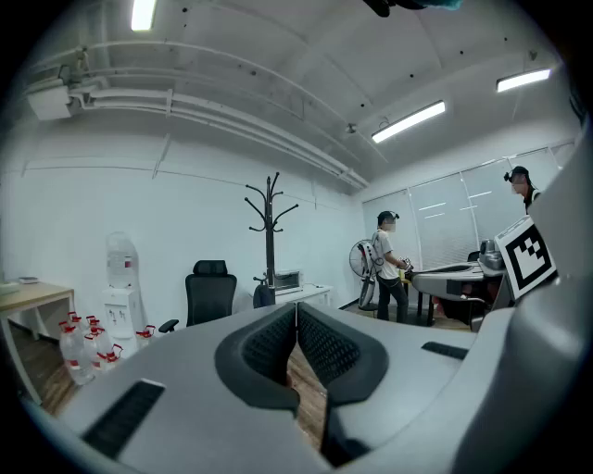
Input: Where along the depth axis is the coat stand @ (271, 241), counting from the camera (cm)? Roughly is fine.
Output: 93 centimeters
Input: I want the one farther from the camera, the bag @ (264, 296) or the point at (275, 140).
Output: the point at (275, 140)
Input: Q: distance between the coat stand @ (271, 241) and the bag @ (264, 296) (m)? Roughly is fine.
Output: 0.36 meters
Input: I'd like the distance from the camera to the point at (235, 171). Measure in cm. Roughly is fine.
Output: 186 centimeters
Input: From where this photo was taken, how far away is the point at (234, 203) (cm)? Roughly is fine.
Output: 179 centimeters
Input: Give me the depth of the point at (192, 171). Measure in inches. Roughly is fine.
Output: 59 inches
